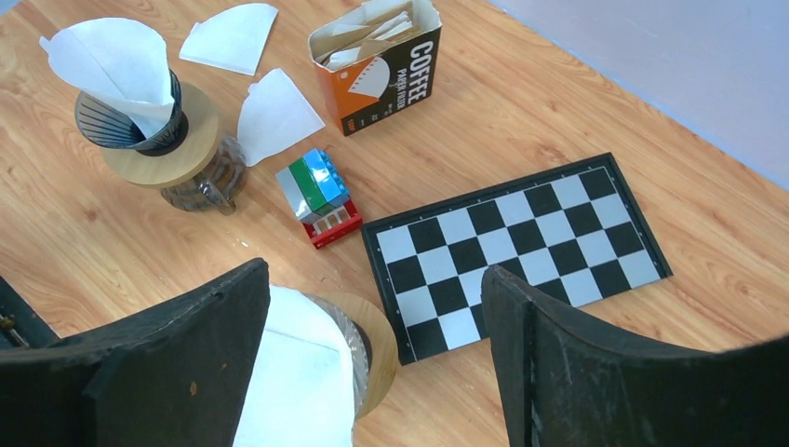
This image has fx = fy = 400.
<question>How far forward must the end effector still travel before its fingertips draw even with the chessboard at (554, 225)? (in centimeters) Just the number.</question>
<answer>20.6</answer>
<question>What lateral offset do the fingertips have to make up to be aligned with the chessboard at (554, 225)? (in centimeters)</question>
<answer>19.3 right</answer>
